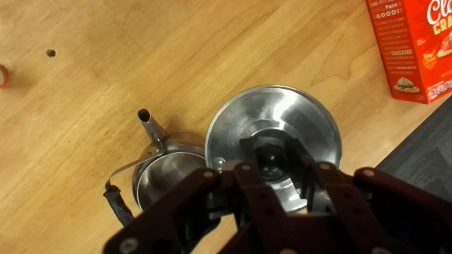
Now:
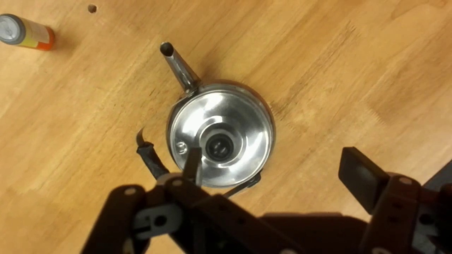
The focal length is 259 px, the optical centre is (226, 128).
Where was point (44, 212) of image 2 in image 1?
out of view
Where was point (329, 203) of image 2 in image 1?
hidden
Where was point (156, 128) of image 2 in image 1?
[110, 163]
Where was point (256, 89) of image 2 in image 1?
[203, 133]
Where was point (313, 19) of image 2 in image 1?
[252, 80]
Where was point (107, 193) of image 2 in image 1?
[57, 223]
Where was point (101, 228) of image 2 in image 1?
on the gripper
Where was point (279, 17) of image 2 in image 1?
[225, 76]
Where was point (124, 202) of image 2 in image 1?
on the gripper
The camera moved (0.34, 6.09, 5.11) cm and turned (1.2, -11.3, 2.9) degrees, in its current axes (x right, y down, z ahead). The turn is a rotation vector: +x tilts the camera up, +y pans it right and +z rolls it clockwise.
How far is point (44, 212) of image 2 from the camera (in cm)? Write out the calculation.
Same point in image 1: out of view, so can't triangulate
Estimated depth ≈ 33.6 cm
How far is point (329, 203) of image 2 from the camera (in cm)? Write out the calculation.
Same point in image 1: hidden, so can't triangulate
Estimated depth ≈ 33.9 cm
